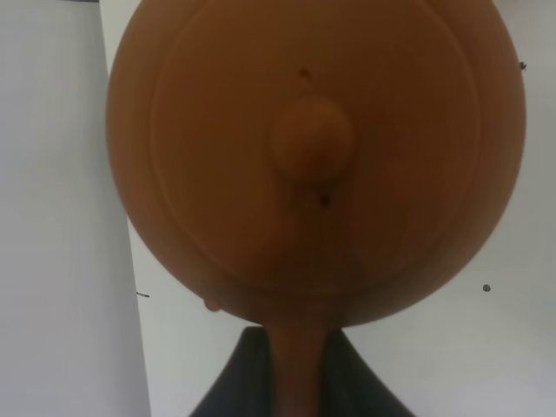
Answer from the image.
camera range to the spot at column 506, row 311	24.6 cm
the spot at column 539, row 347 depth from viewpoint	24.3 cm
the spot at column 545, row 167 vs the spot at column 514, row 385 nearer	the spot at column 545, row 167
Distance (the spot at column 433, row 344, the spot at column 545, row 167)	10.3 cm
measured depth of the spot at column 98, row 299	28.5 cm
the spot at column 71, row 297 / the spot at column 514, row 385 distance	22.6 cm
